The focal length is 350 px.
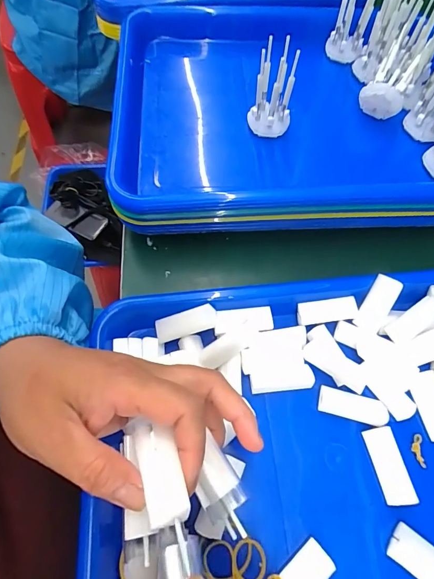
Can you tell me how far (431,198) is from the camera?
0.900 ft

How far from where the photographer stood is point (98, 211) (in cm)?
66.5

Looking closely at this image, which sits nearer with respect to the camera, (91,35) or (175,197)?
(175,197)

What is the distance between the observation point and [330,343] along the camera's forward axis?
27.9 centimetres

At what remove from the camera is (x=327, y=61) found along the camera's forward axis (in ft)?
1.218

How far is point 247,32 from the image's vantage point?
0.360 meters

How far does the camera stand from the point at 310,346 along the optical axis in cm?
27.1

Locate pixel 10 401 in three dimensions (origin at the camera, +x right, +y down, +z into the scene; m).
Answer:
(-0.104, 0.056, 0.185)

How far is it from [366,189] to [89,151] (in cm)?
99.4

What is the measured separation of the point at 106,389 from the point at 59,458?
3.5cm

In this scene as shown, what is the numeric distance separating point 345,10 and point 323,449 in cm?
40.1

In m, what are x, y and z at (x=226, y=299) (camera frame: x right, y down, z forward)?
(0.008, 0.007, 0.275)

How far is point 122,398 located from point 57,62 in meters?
0.909

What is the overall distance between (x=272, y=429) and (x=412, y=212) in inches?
8.11

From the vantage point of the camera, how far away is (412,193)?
0.884ft

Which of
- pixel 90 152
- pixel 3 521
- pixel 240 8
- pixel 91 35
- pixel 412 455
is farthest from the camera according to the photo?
pixel 90 152

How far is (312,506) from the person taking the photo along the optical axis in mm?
247

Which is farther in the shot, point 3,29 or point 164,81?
point 3,29

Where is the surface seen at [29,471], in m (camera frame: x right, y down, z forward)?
(-0.124, 0.119, 0.245)

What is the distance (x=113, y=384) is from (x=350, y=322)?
0.629 ft

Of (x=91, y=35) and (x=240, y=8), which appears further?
(x=91, y=35)

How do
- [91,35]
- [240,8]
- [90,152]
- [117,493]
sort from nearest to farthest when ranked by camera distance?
[117,493] → [240,8] → [91,35] → [90,152]

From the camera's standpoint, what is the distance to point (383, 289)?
27.4cm
